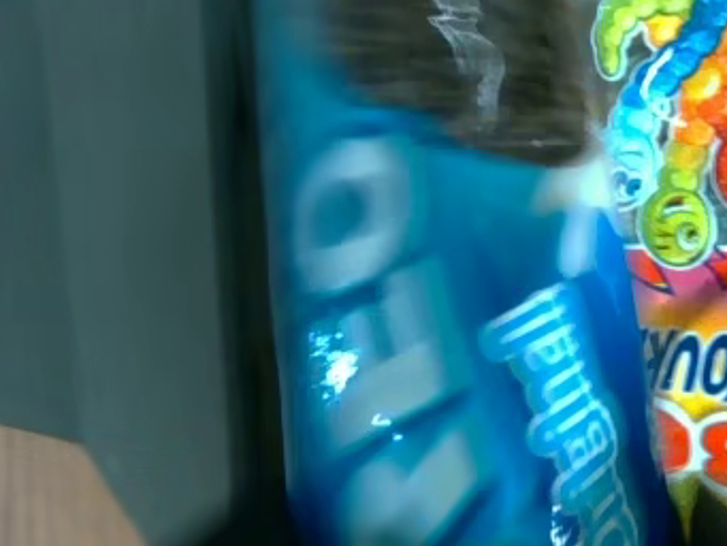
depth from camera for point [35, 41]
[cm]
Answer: 28.9
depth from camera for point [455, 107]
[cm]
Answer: 7.6
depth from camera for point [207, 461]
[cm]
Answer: 26.5
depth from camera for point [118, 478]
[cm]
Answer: 30.0
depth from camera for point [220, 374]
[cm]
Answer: 25.3
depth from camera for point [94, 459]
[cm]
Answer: 30.6
